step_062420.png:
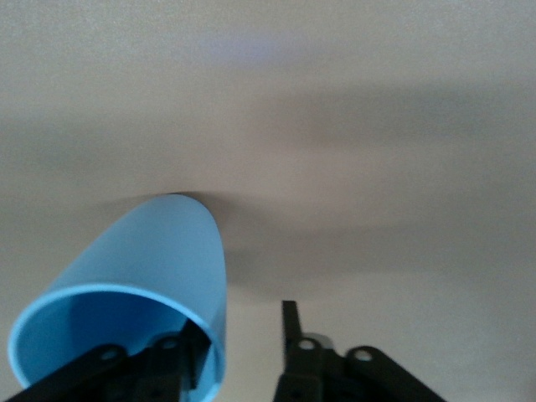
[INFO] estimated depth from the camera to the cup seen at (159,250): 13.4 centimeters.
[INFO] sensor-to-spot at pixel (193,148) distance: 19.5 centimeters.
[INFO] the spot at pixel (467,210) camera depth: 21.3 centimeters.
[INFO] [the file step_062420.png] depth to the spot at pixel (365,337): 26.1 centimeters.
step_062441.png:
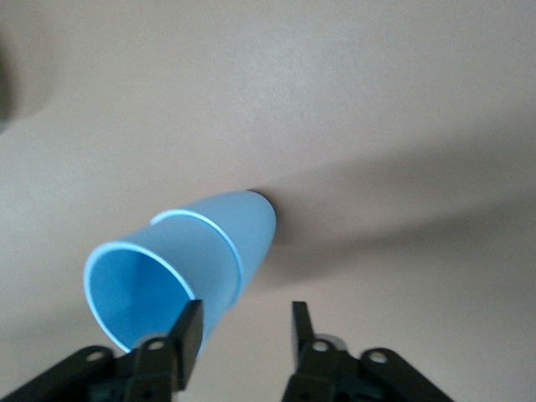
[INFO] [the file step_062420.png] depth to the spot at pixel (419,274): 23.4 centimeters.
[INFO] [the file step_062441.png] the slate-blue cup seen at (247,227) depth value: 23.5 centimeters.
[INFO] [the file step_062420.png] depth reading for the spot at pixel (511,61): 17.5 centimeters.
